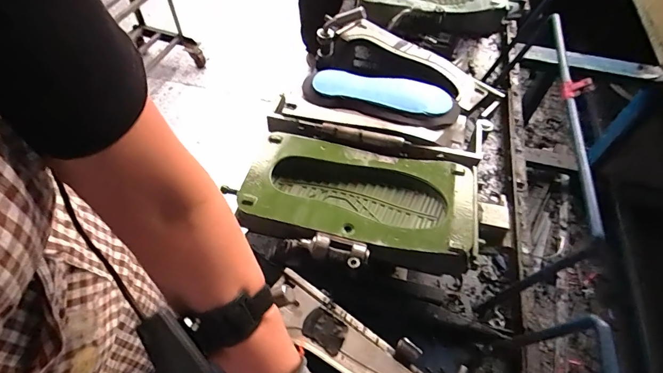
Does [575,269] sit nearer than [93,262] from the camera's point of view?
No

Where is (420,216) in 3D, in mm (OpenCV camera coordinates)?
(134, 46, 587)

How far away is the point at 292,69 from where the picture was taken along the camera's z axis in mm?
2016

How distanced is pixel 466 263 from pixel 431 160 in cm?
18.2

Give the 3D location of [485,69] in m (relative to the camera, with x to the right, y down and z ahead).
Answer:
(0.418, -0.318, 1.048)

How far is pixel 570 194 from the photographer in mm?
1639

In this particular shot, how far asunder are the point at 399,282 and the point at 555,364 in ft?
2.923

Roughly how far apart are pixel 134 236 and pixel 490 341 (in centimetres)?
51.4

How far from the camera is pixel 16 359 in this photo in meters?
0.306

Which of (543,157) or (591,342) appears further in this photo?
(543,157)

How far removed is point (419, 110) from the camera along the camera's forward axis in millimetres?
670

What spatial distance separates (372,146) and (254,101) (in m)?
1.363

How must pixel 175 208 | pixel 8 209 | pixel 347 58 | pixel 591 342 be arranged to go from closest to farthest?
pixel 8 209
pixel 175 208
pixel 347 58
pixel 591 342

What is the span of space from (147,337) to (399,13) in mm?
810

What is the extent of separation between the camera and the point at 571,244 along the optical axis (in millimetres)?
1486

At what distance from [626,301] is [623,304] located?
16mm

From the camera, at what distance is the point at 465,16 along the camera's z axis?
0.888 meters

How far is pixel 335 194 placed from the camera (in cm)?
61.9

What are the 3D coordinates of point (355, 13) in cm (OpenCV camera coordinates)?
(5.0, -35.8, 80.2)

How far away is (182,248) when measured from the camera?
1.026 feet

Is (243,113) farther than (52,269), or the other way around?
(243,113)

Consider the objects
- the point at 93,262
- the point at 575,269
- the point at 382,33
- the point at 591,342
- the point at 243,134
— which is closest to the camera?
the point at 93,262

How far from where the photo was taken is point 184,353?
30.7 centimetres
